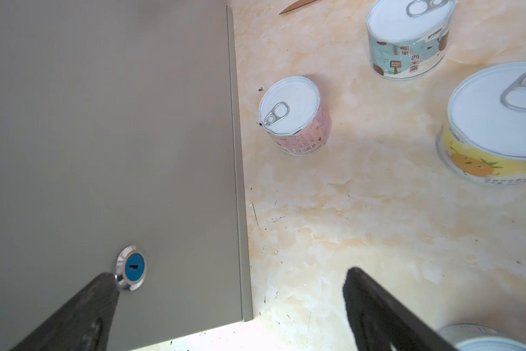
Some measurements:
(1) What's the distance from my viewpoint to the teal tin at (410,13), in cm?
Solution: It's roughly 24 cm from the lens.
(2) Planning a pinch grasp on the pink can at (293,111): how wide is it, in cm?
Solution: About 7 cm across.
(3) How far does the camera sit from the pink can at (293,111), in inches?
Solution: Roughly 11 in from the viewpoint.
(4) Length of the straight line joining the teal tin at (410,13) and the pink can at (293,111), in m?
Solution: Around 0.15 m, point to point.
